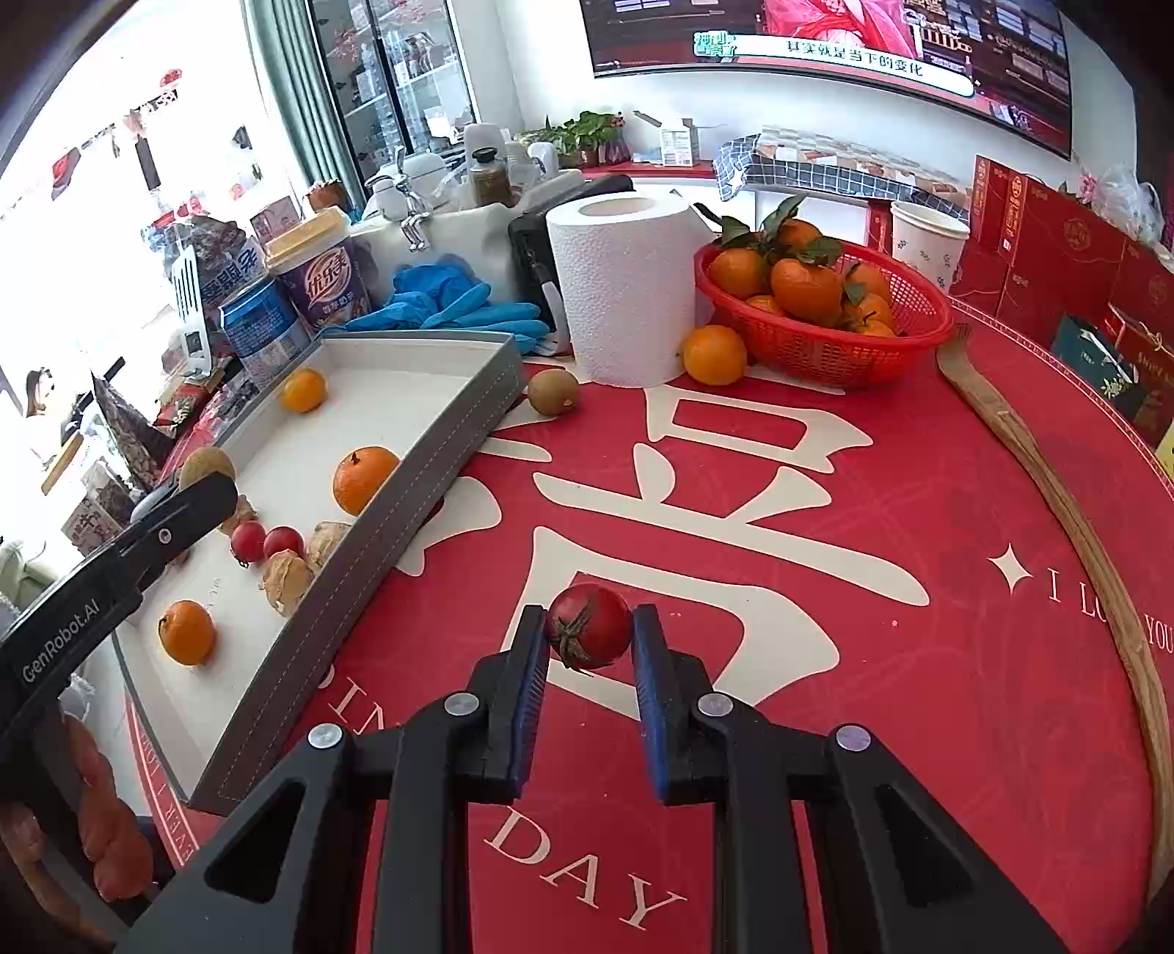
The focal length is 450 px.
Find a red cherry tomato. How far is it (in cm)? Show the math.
Location: (588, 617)
Opposite edges: (565, 590), (613, 661)
Span in pixels = sqrt((613 - 565)**2 + (661 - 590)**2) = 86 px
Physical span ~ 2.1 cm
Distance = focal length * physical span / span in pixels = 450 * 2.1 / 86 = 11.0 cm
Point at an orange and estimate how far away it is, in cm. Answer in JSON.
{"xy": [711, 352], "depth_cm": 22.3}
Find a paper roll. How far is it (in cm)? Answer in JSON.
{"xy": [625, 249], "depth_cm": 19.1}
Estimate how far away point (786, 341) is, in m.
0.206
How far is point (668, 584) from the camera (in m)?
0.172
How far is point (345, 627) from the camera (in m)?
0.170
